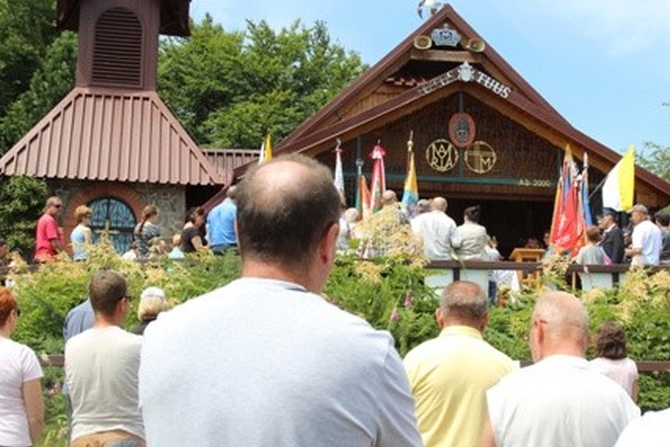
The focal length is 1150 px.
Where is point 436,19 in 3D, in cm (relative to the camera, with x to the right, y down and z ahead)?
(214, -429, 2398)

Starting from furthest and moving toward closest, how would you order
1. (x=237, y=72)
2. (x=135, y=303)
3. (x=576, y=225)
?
(x=237, y=72), (x=576, y=225), (x=135, y=303)

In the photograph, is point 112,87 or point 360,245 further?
point 112,87

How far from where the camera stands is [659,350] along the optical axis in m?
10.4

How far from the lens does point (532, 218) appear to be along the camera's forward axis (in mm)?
25120

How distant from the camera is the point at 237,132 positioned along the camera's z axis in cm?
4923

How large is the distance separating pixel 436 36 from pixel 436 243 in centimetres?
1229

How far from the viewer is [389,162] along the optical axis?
22.0m

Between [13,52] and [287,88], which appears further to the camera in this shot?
[287,88]

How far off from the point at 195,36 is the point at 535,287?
4457 centimetres

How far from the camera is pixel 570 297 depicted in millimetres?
4584

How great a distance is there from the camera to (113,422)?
233 inches

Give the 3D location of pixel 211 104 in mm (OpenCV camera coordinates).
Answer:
(-5802, -5591, 54069)

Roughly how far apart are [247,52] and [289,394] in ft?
170

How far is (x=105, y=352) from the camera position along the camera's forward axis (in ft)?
19.3

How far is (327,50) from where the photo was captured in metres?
55.0

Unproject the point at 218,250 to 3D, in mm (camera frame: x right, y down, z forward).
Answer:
(-1342, 307, 13414)

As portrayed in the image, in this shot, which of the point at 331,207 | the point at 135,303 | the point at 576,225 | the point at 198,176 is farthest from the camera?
the point at 198,176

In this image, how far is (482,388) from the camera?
4992mm

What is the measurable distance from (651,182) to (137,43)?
36.9 feet

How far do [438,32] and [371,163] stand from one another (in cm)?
404

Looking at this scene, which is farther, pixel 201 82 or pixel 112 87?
pixel 201 82

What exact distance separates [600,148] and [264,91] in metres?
32.1
